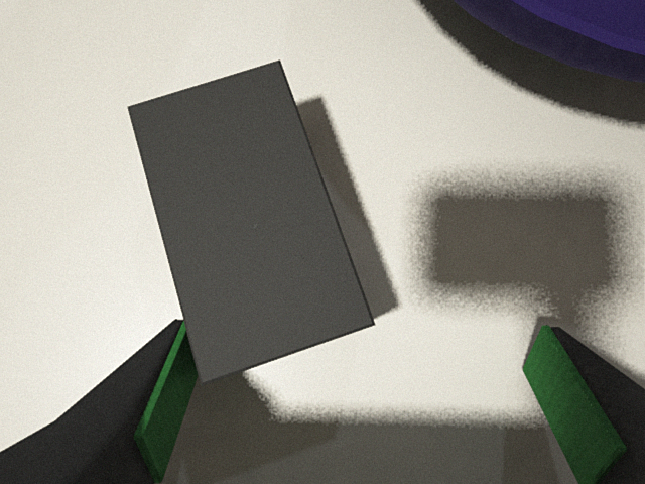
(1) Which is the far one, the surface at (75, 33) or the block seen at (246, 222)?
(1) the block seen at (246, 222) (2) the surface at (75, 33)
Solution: (2)
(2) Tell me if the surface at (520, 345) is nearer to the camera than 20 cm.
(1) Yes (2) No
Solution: (1)
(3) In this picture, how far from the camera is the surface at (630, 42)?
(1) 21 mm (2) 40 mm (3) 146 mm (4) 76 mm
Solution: (4)
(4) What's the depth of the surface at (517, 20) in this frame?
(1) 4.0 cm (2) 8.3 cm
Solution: (2)
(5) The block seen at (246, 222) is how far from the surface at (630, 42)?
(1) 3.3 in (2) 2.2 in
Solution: (1)
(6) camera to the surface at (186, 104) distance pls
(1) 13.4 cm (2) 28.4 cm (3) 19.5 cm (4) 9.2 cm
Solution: (4)
